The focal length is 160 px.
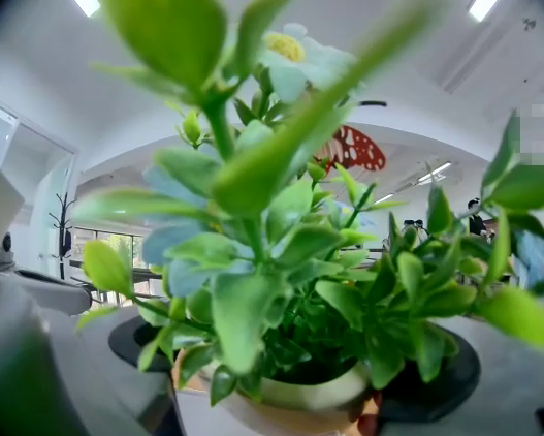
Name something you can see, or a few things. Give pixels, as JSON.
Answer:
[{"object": "cream pot", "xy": [299, 395]}]

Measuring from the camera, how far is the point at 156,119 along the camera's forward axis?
1.369 metres

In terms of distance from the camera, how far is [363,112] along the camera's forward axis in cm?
122.6

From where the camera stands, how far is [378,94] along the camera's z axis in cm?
128.9

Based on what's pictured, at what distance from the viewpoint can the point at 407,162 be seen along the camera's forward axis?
12.426 feet

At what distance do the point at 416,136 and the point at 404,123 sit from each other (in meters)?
0.202

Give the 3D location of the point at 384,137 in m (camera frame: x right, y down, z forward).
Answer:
(1.155, -0.859, 1.314)

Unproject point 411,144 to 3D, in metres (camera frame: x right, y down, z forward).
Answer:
(1.553, -0.870, 1.306)

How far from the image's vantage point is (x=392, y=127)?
3.848 ft

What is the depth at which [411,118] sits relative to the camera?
3.950ft

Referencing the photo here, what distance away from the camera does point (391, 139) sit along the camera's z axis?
4.323ft

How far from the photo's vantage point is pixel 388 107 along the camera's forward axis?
1240 millimetres
